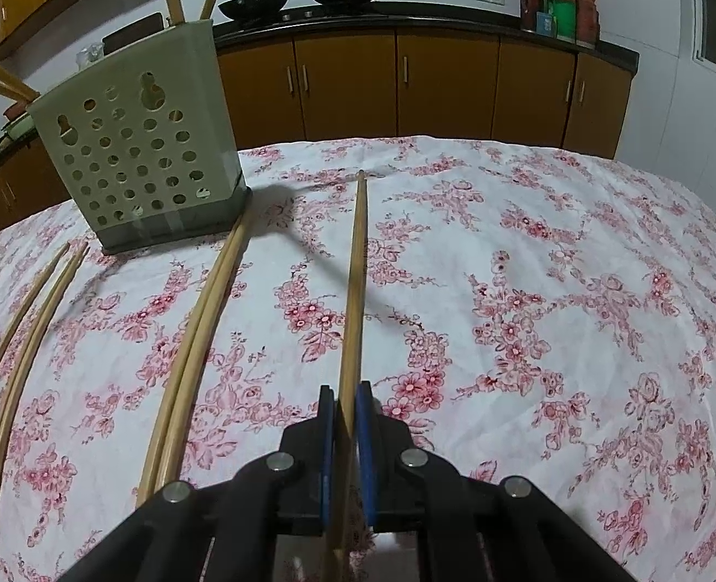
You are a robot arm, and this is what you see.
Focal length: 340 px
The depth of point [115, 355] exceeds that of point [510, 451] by 1.5 inches.
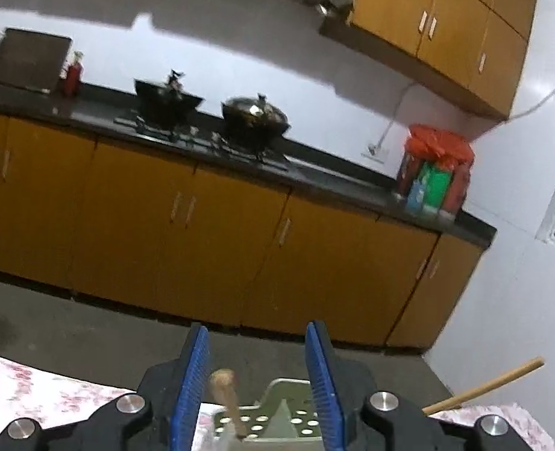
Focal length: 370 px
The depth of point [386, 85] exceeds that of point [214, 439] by 67.4 inches.
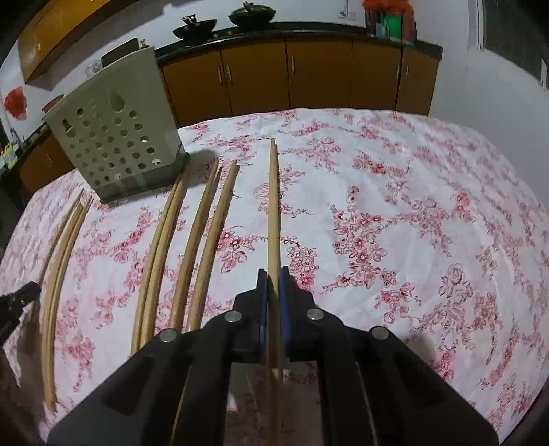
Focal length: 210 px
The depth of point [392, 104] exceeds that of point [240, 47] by 11.9 inches.
